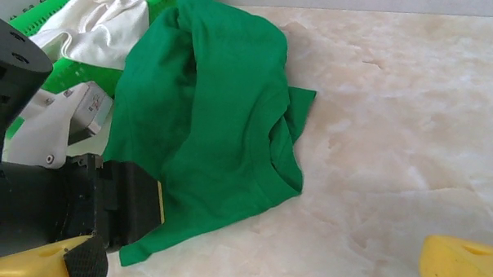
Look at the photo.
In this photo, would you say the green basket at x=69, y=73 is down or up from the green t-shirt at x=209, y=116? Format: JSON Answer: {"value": "up"}
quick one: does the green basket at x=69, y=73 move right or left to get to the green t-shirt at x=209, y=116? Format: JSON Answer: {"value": "right"}
